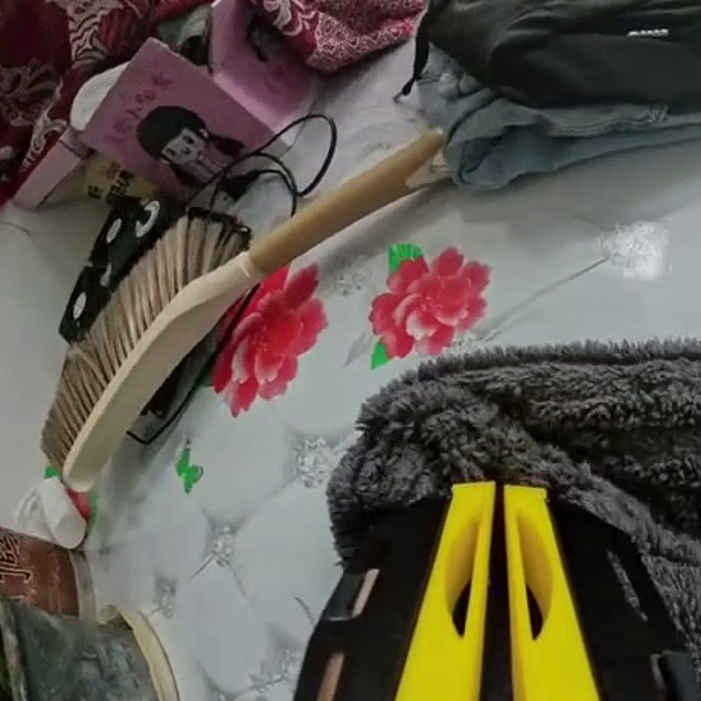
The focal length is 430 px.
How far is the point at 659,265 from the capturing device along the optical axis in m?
0.195

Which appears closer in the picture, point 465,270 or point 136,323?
point 465,270

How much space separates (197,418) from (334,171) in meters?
0.263

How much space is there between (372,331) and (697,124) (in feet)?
0.833

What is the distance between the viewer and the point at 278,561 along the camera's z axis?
0.947 ft

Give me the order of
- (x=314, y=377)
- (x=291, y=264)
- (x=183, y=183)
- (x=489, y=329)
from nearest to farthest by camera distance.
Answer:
(x=489, y=329) → (x=314, y=377) → (x=291, y=264) → (x=183, y=183)

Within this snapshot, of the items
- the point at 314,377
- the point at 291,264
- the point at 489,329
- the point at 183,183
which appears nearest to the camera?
the point at 489,329

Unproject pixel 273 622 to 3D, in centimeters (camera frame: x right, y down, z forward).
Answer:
(-6.9, 18.7, 27.5)

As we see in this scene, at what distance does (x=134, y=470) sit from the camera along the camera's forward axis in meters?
0.496

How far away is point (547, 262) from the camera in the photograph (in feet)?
0.782

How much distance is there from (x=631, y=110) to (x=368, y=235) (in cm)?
20.5

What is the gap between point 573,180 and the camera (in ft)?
0.825

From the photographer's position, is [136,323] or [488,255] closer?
[488,255]

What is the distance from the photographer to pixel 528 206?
0.264m

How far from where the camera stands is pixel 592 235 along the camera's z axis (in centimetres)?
22.8

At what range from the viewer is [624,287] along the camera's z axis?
203 mm

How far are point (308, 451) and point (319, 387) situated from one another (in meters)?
0.046

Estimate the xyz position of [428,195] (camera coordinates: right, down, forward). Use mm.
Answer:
(52, -118, 323)

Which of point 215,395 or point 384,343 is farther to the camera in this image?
point 215,395

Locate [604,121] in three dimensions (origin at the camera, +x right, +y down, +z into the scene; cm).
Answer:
(13.5, -15.1, 22.1)

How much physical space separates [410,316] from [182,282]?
222 millimetres

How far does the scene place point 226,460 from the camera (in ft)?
1.196

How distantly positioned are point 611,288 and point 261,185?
428 millimetres
